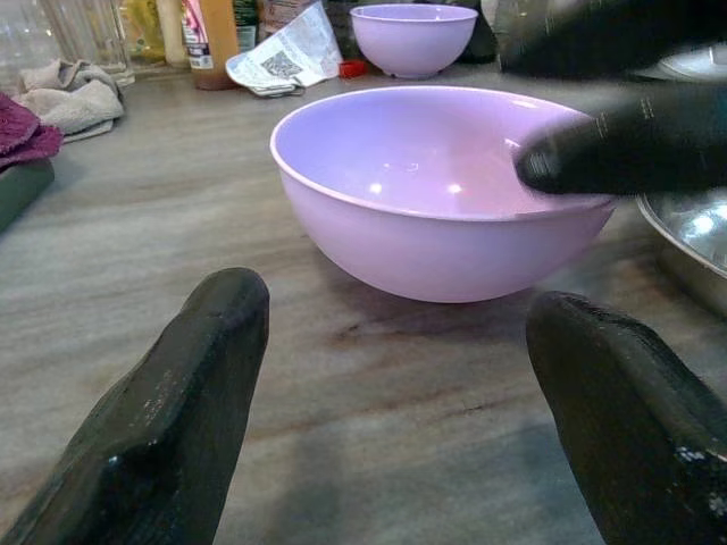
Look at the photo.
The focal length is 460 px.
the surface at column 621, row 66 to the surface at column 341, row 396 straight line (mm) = 144
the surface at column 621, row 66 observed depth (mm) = 151
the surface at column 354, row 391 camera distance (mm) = 156
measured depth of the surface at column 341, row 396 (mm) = 154
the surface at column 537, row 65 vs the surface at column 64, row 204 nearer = surface at column 537, row 65
